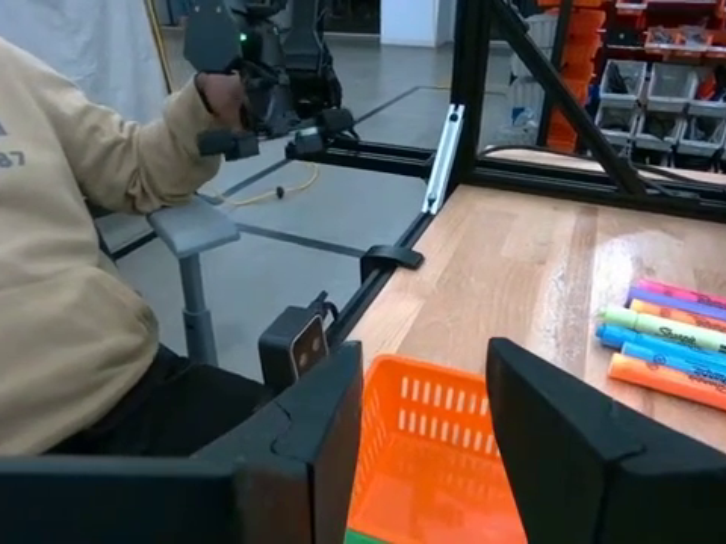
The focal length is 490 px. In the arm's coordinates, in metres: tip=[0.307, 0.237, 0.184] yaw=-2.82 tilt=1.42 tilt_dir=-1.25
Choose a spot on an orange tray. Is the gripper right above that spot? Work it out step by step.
Orange tray: pixel (416, 454)
Going straight down, the gripper lands: below the image
Offset right in the image ~ 0.008 m
Offset up in the image ~ 0.124 m
Image right, in the arm's axes = (cos(yaw), sin(yaw)) = (cos(-2.82), sin(-2.82)) = (-0.949, -0.316)
Image up, in the arm's axes = (-sin(yaw), cos(yaw)) = (0.316, -0.949)
Move = offset right * image right + offset up * image up = 0.008 * (-0.949, -0.316) + 0.124 * (0.316, -0.949) = (0.032, -0.120) m
Target = tip + move = (0.307, 0.237) + (0.032, -0.120) = (0.339, 0.117) m
Distance to move = sqrt(0.032**2 + (-0.120)**2) = 0.124 m
Lined up (within 0.02 m)? 0.124 >= 0.02, so no
